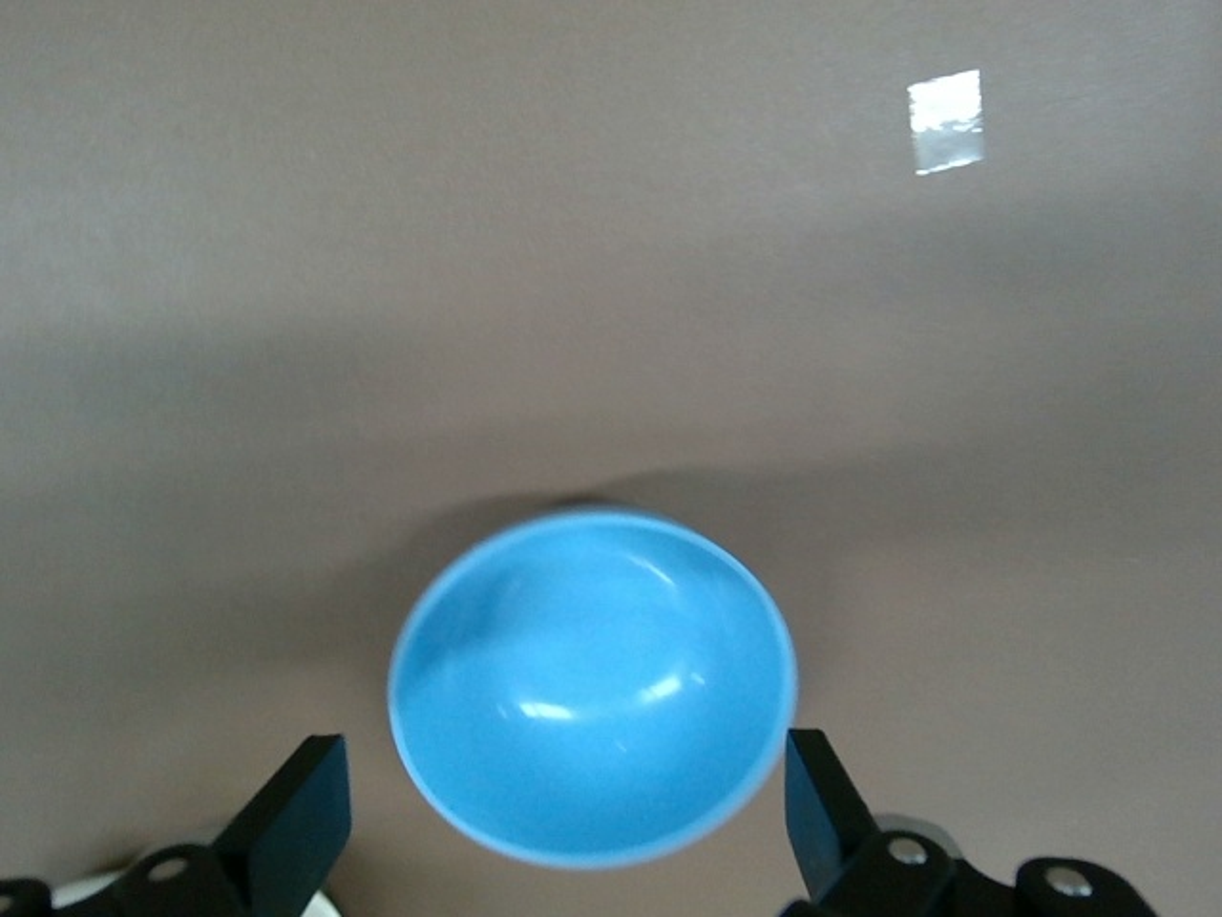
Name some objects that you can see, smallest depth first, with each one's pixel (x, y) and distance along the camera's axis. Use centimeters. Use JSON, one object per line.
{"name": "shiny silver tape", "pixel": [946, 111], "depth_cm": 25.5}
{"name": "blue bowl", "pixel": [600, 686], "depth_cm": 29.3}

